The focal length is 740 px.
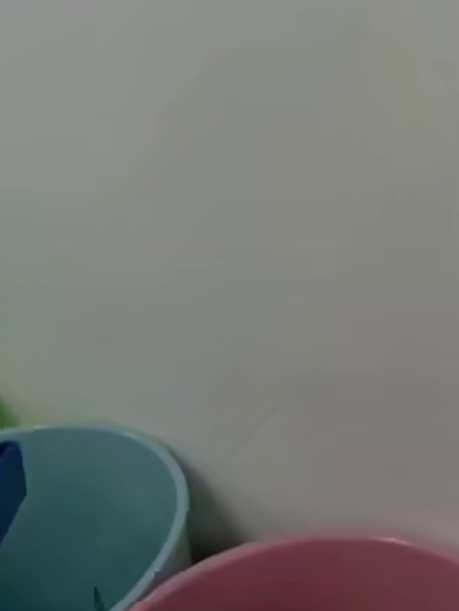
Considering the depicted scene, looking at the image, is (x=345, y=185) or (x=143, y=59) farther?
(x=143, y=59)

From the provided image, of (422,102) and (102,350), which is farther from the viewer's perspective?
(102,350)

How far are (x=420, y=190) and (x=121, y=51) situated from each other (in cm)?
13.7

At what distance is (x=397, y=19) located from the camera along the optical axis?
0.213 metres

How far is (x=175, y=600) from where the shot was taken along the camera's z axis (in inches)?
10.84

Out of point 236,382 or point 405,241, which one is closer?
point 405,241

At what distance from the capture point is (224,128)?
0.271 metres

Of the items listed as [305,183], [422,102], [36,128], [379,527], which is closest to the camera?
[422,102]

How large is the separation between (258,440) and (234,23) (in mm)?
172

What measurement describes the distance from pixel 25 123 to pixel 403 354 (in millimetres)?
207

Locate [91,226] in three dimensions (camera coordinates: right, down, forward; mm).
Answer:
(-63, -37, 344)

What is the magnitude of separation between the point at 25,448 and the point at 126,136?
17.8 centimetres

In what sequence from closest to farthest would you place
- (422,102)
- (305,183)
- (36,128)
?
(422,102) < (305,183) < (36,128)

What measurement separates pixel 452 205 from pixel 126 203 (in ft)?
0.493

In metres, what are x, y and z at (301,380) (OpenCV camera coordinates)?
(0.029, 0.029, 0.293)

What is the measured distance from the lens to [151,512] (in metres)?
0.371

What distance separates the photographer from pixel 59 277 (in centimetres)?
37.6

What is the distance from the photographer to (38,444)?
39.2cm

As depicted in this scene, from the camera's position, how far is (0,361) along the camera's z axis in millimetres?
446

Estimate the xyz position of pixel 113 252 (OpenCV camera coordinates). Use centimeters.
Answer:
(-5.2, -2.4, 34.0)

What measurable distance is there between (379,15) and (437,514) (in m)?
0.178

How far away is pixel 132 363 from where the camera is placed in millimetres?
362

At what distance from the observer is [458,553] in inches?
10.41
